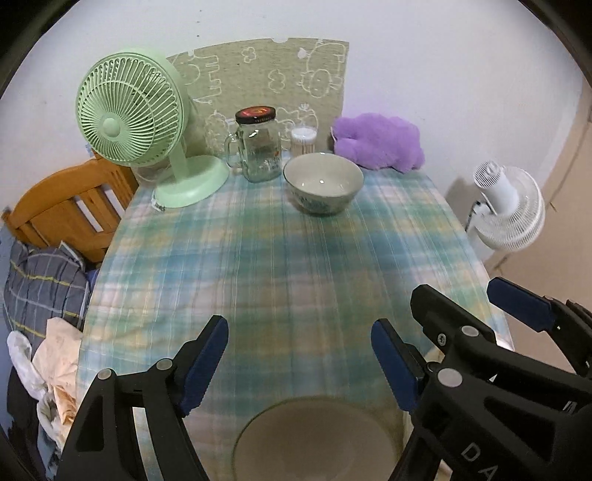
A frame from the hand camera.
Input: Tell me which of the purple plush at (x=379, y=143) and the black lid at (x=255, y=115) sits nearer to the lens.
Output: The black lid, by the look of it.
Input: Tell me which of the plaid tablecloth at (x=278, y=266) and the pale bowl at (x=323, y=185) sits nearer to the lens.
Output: The plaid tablecloth, by the look of it.
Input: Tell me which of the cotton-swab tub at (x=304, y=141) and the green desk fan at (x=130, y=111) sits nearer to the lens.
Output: The green desk fan, by the look of it.
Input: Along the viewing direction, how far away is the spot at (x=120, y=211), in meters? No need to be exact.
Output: About 0.55 m from the camera.
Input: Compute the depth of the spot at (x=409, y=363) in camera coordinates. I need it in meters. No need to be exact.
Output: 0.07 m from the camera.
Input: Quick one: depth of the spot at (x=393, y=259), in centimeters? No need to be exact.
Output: About 32 cm from the camera.
